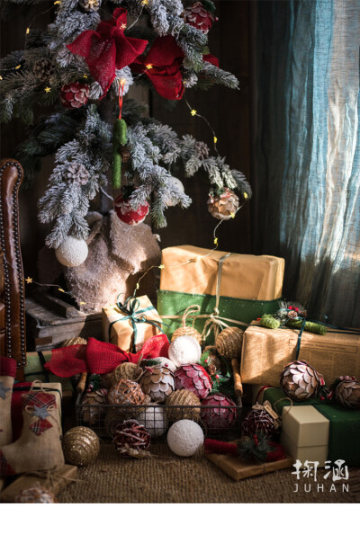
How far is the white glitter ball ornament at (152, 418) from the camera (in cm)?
151.2
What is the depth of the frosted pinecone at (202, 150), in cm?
195.2
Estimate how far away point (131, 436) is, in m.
1.433
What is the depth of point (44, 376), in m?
1.725
